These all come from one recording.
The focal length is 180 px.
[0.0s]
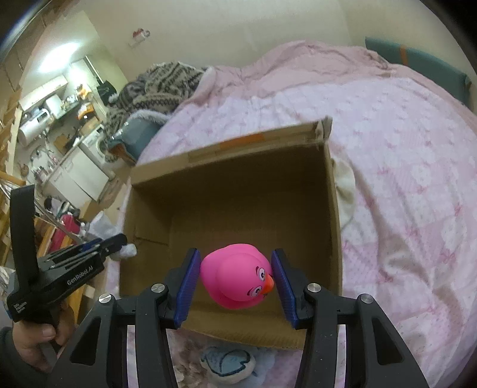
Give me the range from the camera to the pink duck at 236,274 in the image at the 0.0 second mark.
About 90 mm.
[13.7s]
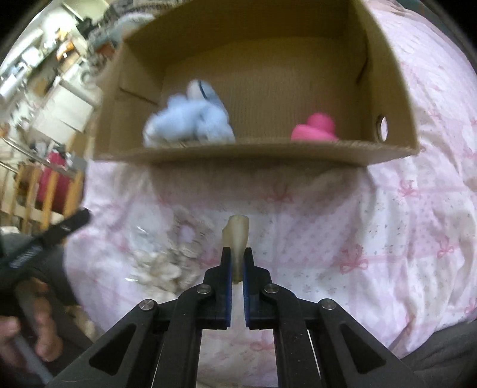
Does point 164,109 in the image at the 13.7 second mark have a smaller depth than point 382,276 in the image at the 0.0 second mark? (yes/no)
No.
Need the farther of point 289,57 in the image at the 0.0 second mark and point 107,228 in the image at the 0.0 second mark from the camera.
Point 289,57 in the image at the 0.0 second mark.
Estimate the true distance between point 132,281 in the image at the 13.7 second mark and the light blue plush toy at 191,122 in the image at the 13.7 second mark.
About 193 mm.
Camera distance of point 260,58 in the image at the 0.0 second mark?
About 1051 mm.
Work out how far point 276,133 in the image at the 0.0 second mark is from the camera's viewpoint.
About 327 mm.
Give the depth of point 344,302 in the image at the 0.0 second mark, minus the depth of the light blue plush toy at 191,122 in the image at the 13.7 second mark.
-81 mm.
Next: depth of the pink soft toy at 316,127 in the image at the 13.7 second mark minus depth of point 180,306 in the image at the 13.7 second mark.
About 74 mm.
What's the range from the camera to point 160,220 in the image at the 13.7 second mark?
About 201 mm.
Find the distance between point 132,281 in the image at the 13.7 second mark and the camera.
About 187 mm.
